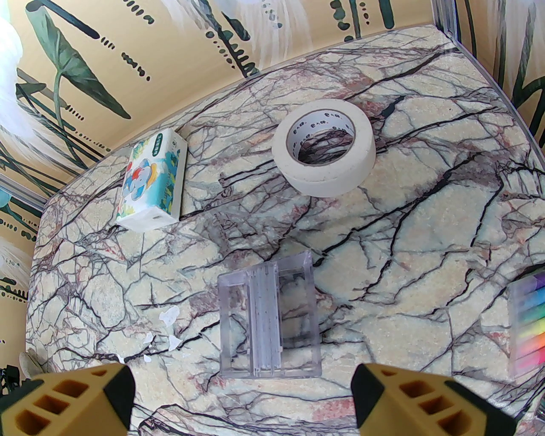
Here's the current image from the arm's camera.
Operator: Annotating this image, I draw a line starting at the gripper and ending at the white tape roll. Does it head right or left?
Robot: right
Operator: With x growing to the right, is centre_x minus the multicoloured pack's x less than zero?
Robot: no
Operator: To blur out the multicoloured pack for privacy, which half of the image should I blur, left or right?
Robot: left
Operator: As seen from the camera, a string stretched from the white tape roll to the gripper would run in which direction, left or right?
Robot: left
